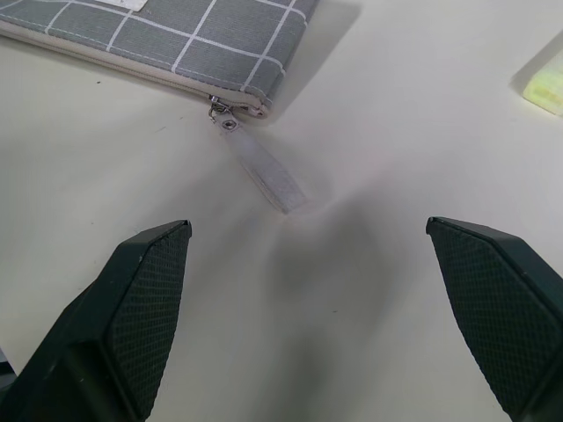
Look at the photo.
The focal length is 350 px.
Between the surface at column 361, row 102 and the surface at column 338, row 369, which is further from where the shot was taken?
A: the surface at column 338, row 369
B: the surface at column 361, row 102
B

I need the actual distance from the surface at column 300, row 121 to the surface at column 495, row 242, not the on-screen one.
A: 116 millimeters
B: 227 millimeters
A

The surface at column 310, row 141 — depth?
A: 276 millimeters
B: 166 millimeters
C: 61 millimeters
D: 100 millimeters
B

Camera-to-surface at column 130, row 157 range?
A: 160 millimeters
B: 76 millimeters
C: 37 millimeters
D: 17 millimeters
A

Work out how far the surface at column 63, row 272 is from the camera's viewpoint.
A: 131 millimeters
B: 91 millimeters
A

Please tell me the depth of the surface at column 300, row 121 as seen from the camera.
A: 172 millimeters
B: 82 millimeters
C: 118 millimeters
A

